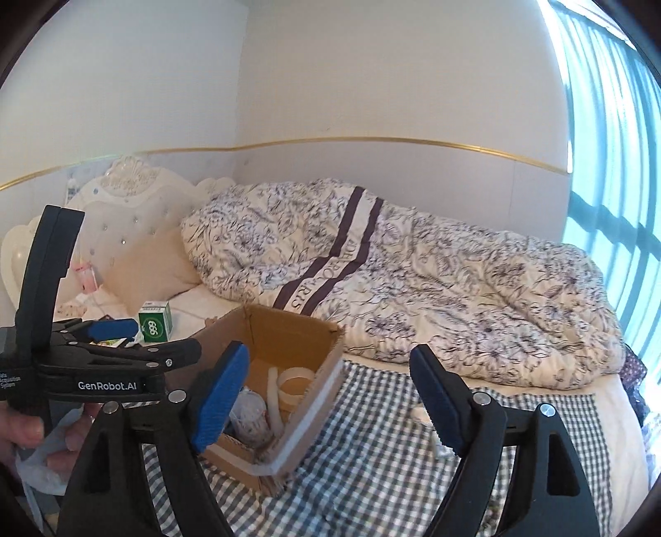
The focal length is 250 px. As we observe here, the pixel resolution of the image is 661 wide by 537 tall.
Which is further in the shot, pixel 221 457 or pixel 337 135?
pixel 337 135

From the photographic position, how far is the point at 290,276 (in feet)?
2.427

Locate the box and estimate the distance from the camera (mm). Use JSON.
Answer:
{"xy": [319, 380], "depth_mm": 316}

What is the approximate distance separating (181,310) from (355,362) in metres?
0.554

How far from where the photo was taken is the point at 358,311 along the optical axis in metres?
0.618

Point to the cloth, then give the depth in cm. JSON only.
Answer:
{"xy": [372, 474], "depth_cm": 28.9}

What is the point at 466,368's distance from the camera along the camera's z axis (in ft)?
1.494

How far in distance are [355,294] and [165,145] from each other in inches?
52.39

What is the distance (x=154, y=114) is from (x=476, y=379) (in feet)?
5.851

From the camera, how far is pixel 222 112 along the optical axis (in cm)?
134.6

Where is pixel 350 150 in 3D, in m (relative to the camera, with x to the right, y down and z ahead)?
(0.107, -0.649, 1.190)

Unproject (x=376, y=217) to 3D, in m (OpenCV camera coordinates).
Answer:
(0.171, -0.220, 0.916)

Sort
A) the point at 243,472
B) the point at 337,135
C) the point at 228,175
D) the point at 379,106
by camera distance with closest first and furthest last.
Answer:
the point at 243,472 < the point at 379,106 < the point at 337,135 < the point at 228,175

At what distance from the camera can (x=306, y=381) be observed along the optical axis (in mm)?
457

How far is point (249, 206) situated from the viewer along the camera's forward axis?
0.904m

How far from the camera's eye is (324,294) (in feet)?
2.240

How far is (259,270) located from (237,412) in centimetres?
49.3

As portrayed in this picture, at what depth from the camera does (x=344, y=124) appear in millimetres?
1167

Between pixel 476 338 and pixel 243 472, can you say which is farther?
pixel 476 338
